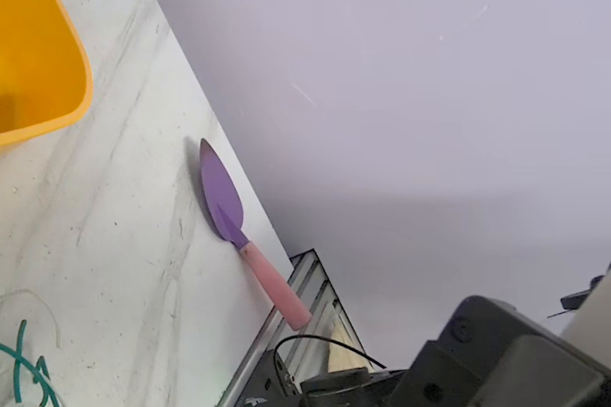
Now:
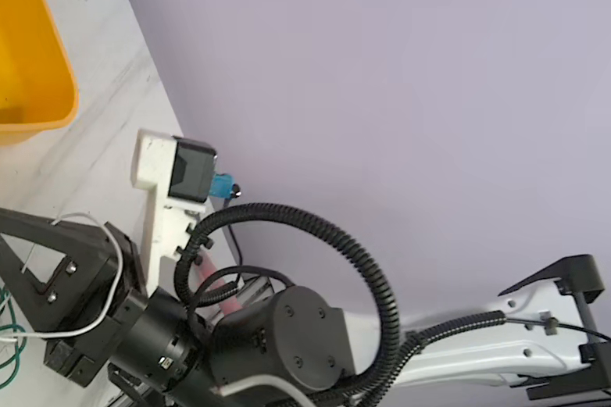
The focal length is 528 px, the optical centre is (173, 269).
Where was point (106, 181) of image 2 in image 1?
[129, 176]
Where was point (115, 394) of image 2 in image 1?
out of view
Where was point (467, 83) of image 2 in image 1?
out of view
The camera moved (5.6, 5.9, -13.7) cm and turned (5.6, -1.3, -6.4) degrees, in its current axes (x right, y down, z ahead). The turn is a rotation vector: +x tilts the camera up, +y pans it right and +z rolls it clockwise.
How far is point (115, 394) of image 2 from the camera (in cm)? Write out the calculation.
In image 1: out of view, so can't triangulate
Estimated depth ≈ 52.2 cm
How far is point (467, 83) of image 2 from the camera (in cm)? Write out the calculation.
In image 1: out of view, so can't triangulate
Estimated depth ≈ 63.5 cm
